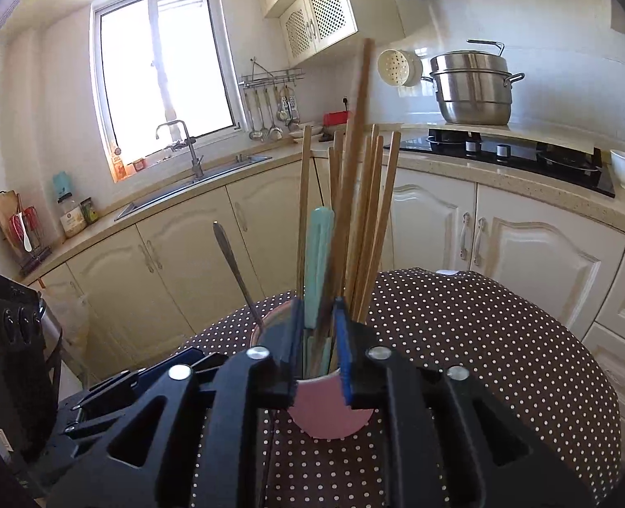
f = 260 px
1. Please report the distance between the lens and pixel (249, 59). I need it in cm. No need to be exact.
126 cm
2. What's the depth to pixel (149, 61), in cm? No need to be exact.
103 cm
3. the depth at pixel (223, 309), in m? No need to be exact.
1.19 m
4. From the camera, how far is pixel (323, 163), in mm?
1090 mm
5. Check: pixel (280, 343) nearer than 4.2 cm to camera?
no
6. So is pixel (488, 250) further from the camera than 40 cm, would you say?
yes
